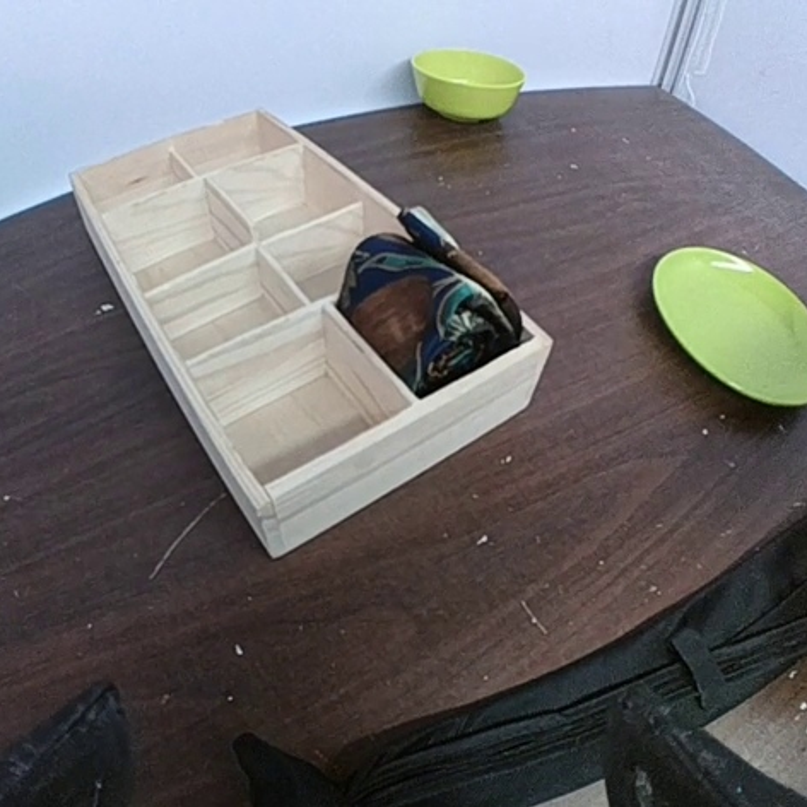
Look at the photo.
Operator: If the green plate near (734, 317) gets towed away from the middle of the image, which side goes last, right or left?
Robot: Left.
Operator: For someone behind the camera facing the same way, is the green plate near (734, 317) on their left-hand side?
Robot: No.
